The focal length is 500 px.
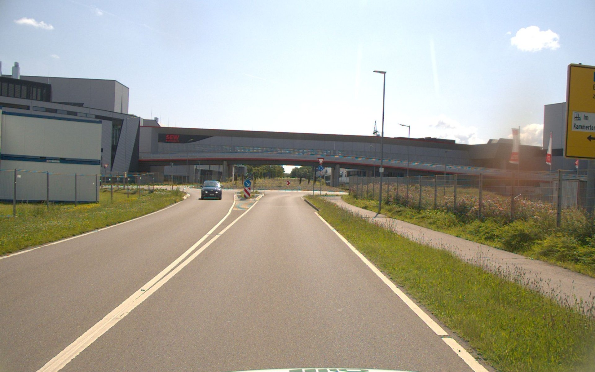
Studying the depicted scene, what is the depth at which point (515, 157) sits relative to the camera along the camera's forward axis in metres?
61.1

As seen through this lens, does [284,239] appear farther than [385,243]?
Yes

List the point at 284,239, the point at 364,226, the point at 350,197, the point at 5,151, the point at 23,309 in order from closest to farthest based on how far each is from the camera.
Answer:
the point at 23,309, the point at 284,239, the point at 364,226, the point at 5,151, the point at 350,197

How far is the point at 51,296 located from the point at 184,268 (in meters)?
2.56

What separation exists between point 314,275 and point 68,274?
155 inches

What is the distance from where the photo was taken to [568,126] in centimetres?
1275

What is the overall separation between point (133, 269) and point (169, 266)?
0.63 meters

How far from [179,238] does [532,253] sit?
346 inches

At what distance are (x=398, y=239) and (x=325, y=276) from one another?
445 centimetres

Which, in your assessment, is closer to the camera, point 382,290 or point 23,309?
point 23,309

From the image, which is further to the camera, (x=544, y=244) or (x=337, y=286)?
(x=544, y=244)

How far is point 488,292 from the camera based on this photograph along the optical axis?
6.42m

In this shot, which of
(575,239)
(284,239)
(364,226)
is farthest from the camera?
(364,226)

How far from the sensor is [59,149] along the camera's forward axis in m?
34.2

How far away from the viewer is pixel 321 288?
725cm

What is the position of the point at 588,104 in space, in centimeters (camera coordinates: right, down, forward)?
(735, -194, 1284)

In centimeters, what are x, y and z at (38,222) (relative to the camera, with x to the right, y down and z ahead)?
(-838, 118, 1588)

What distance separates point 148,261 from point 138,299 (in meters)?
3.19

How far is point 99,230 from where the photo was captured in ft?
49.5

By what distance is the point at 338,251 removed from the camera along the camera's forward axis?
10.9 metres

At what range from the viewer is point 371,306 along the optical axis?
246 inches

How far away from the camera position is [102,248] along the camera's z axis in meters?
11.0

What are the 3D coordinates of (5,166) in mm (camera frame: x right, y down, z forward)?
(-19343, -1019, 32567)
